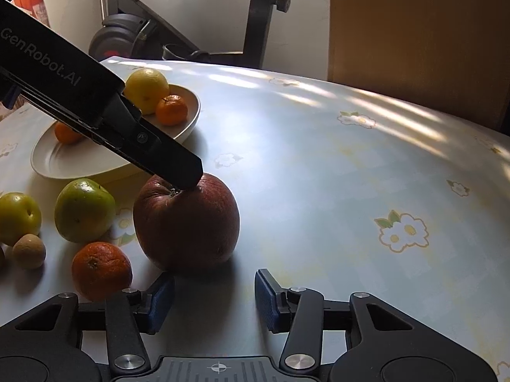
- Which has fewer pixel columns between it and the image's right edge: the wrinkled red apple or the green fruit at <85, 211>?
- the wrinkled red apple
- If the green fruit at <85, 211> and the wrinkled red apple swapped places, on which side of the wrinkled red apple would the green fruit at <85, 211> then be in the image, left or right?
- right
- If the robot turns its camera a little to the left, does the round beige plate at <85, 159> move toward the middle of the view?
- yes
